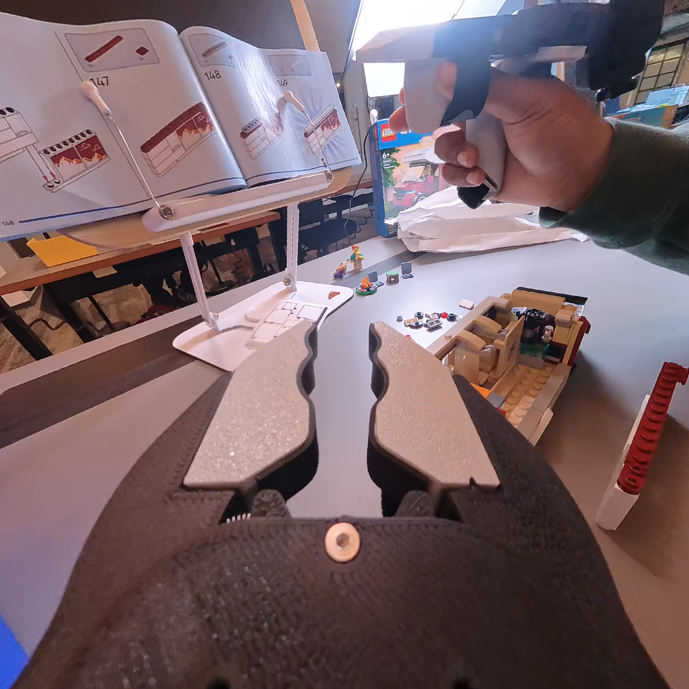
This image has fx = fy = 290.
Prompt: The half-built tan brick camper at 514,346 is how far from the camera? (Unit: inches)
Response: 8.2 in

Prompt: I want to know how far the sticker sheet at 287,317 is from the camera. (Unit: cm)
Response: 38.2 cm

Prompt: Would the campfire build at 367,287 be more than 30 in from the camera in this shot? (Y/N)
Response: N

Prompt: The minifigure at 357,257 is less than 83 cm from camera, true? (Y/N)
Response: Y

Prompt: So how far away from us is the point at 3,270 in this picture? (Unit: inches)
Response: 121.5 in

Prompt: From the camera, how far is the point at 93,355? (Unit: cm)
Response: 39.3 cm

